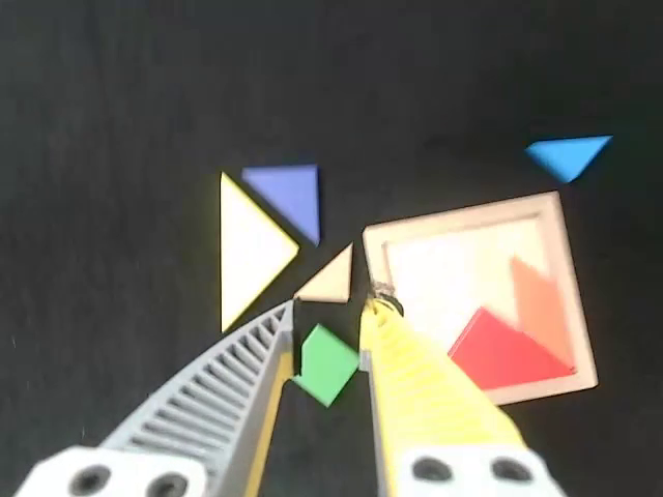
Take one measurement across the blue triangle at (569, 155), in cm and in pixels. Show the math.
Real span ≈ 2.6 cm
Edge pixels: (568, 139), (571, 181)
Span in pixels = √((571 − 568)² + (181 − 139)²) = 42 px
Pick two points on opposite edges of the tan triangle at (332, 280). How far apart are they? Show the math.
Real span ≈ 2.5 cm
Edge pixels: (321, 269), (349, 299)
Span in pixels = √((349 − 321)² + (299 − 269)²) = 41 px
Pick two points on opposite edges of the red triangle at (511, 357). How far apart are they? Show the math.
Real span ≈ 4.0 cm
Edge pixels: (489, 390), (528, 335)
Span in pixels = √((528 − 489)² + (390 − 335)²) = 67 px
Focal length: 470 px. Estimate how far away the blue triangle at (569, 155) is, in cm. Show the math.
Distance from the camera = focal length × real span / span in pixels = 470 × 2.6 / 42 = 29.1 cm
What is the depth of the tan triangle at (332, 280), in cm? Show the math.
Distance from the camera = focal length × real span / span in pixels = 470 × 2.5 / 41 = 28.7 cm
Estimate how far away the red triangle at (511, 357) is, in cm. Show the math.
Distance from the camera = focal length × real span / span in pixels = 470 × 4.0 / 67 = 28.1 cm
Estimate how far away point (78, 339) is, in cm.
30.3
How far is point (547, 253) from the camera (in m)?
0.289
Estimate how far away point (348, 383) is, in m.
0.295
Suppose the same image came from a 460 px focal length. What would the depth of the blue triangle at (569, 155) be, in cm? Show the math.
Distance from the camera = focal length × real span / span in pixels = 460 × 2.6 / 42 = 28.5 cm
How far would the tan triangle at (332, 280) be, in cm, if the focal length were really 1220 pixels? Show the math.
Distance from the camera = focal length × real span / span in pixels = 1220 × 2.5 / 41 = 74.4 cm
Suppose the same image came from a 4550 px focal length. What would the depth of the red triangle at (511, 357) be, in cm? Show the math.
Distance from the camera = focal length × real span / span in pixels = 4550 × 4.0 / 67 = 271.6 cm
